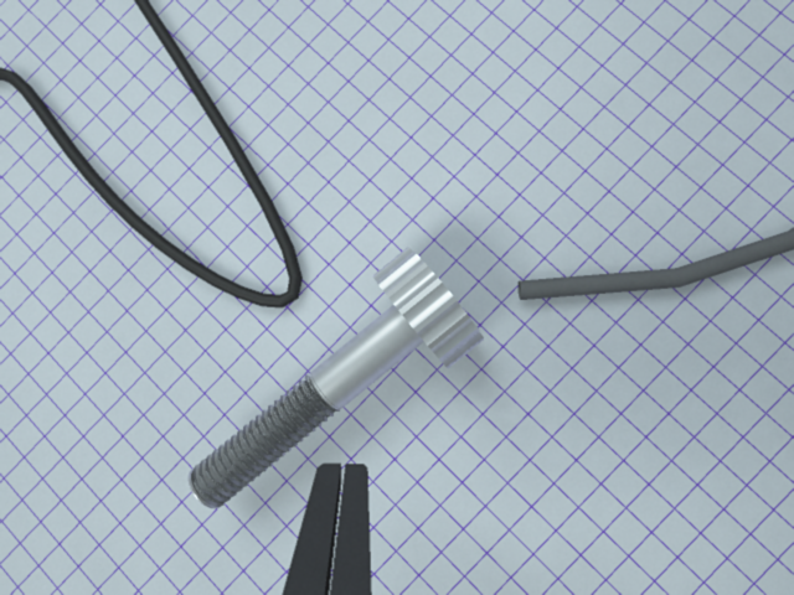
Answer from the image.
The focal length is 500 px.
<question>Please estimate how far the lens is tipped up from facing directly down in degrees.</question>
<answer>7</answer>
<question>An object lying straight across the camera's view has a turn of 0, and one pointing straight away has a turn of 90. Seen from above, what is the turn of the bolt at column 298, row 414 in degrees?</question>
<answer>39</answer>
